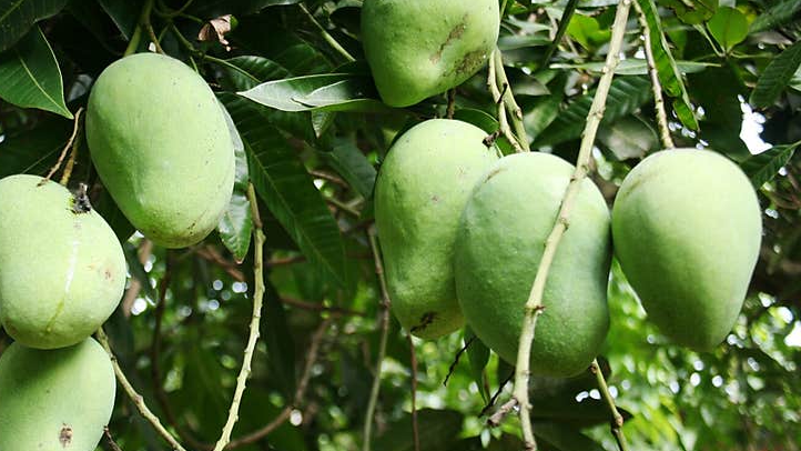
Q1. What's the range from the camera to the green mango seen at [517, 259]?
Options: 69.1 cm | 97.4 cm
A1. 69.1 cm

Q2. What's the as-the-crow-flies distance from the green mango seen at [517, 259] to the mango tree branch seen at [251, 333]?
Options: 40.2 cm | 12.7 cm | 18.7 cm | 27.4 cm
A2. 18.7 cm

Q3. what's the real distance point [10, 192] to point [395, 47]
Options: 93.0 cm | 57.5 cm | 35.5 cm | 22.0 cm
A3. 22.0 cm

